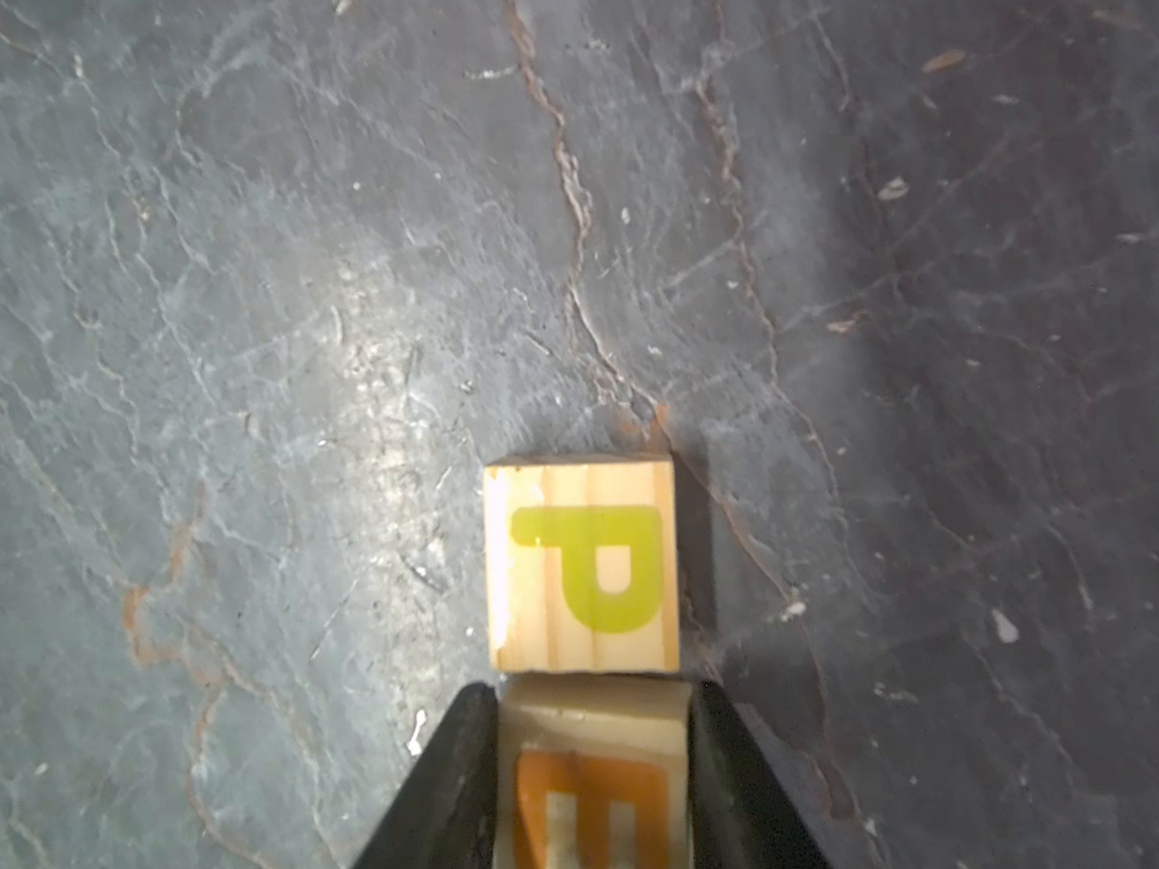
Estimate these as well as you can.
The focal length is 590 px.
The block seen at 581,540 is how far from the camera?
9.1 cm
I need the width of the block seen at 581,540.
2.9 cm
